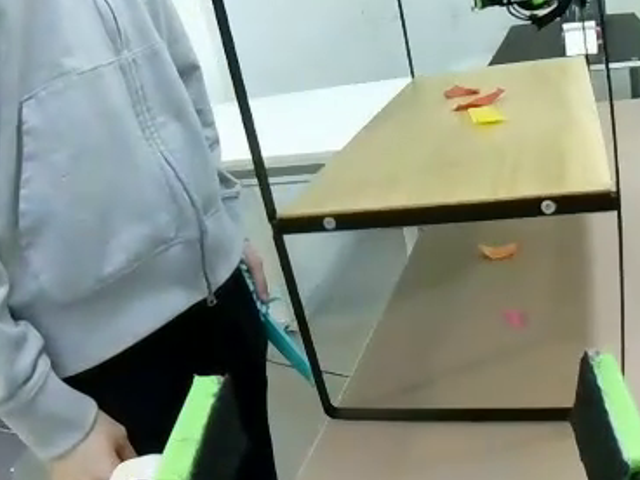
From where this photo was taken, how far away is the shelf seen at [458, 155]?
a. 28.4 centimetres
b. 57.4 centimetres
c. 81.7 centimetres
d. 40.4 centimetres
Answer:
d.
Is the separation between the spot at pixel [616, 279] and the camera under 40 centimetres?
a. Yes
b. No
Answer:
b.
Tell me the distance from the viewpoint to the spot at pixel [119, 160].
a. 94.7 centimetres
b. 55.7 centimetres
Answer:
b.
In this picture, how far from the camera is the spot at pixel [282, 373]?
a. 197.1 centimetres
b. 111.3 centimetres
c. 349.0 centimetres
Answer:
a.
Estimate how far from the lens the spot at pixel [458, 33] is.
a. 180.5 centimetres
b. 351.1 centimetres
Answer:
b.
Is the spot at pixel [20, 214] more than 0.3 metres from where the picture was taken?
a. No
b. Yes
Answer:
b.
